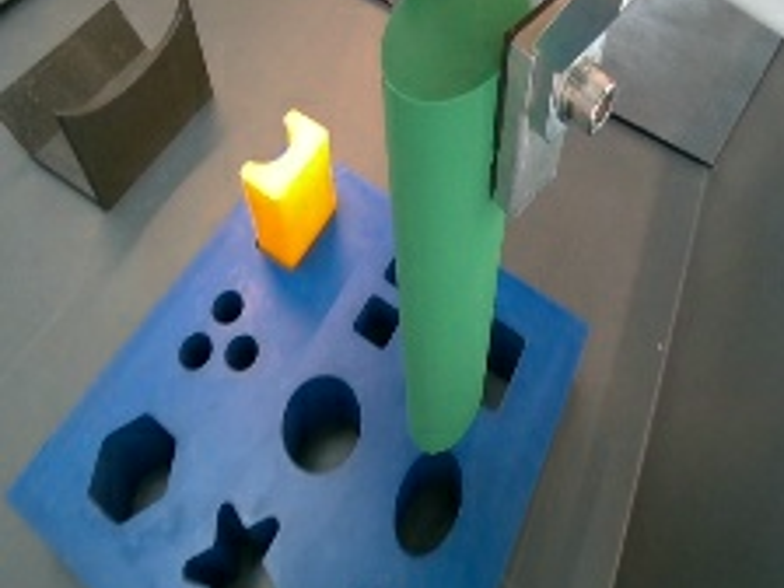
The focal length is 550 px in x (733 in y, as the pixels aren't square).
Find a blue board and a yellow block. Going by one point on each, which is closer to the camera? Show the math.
Blue board: pixel (243, 484), depth ≈ 28.3 cm
Yellow block: pixel (292, 197), depth ≈ 31.6 cm
Comparison: 28.3 < 31.6
Closer to the camera: blue board
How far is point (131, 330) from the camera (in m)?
0.376
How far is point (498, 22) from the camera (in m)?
0.121
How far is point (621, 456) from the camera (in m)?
0.352
